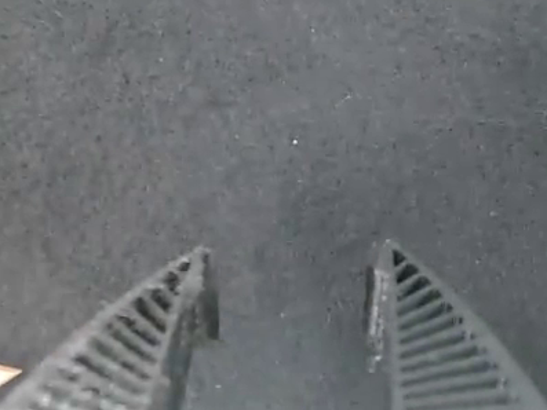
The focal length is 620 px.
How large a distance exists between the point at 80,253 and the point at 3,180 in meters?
0.030

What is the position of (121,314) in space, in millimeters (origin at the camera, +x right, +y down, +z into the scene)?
(-26, 19, 107)

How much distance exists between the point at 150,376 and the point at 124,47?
0.112 metres

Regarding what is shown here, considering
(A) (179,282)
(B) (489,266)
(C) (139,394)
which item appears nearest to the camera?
(C) (139,394)

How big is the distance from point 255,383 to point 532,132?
0.101 m

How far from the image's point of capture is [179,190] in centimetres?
17.1

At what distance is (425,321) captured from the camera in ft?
0.357

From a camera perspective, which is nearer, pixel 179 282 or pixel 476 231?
pixel 179 282

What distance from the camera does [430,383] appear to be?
0.094 metres

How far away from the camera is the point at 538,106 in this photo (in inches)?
6.83

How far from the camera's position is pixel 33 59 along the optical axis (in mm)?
178

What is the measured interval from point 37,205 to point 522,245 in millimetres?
130

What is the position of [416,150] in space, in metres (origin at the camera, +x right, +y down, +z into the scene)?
(0.039, -0.015, 0.172)

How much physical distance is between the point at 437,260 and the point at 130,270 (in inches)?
3.21

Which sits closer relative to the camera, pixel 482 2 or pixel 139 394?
pixel 139 394

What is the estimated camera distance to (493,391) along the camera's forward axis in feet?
0.301

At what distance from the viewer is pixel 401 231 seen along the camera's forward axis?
0.168m

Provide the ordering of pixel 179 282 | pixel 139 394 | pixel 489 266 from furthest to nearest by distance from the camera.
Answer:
pixel 489 266
pixel 179 282
pixel 139 394

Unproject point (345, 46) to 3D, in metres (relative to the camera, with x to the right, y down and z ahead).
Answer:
(0.020, -0.045, 0.177)

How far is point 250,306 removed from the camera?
6.50 inches

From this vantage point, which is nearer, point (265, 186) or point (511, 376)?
point (511, 376)

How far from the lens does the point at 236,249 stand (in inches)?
6.60
